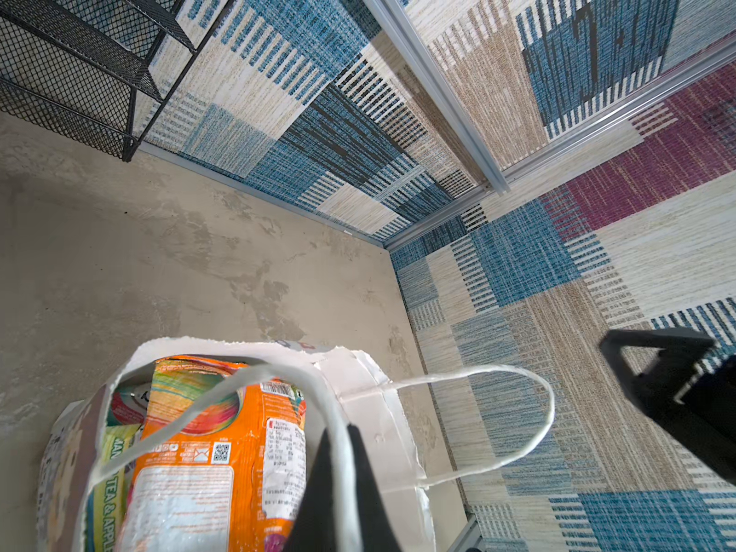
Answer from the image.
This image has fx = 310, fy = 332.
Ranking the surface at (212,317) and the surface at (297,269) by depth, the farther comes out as the surface at (297,269).
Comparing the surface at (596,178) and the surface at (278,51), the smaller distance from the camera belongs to the surface at (278,51).
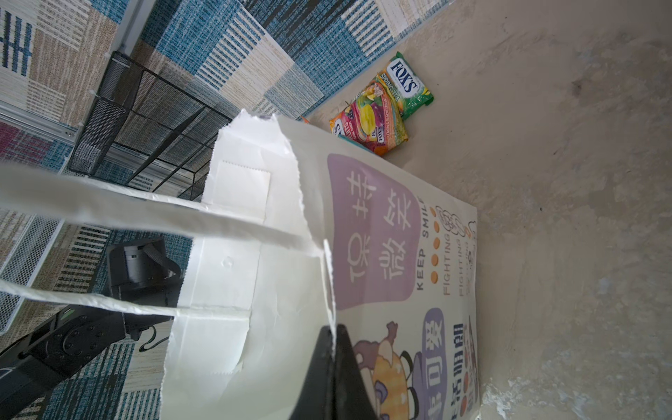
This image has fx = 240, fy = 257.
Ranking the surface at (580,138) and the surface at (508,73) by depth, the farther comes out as the surface at (508,73).
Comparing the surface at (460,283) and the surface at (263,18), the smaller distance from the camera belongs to the surface at (460,283).
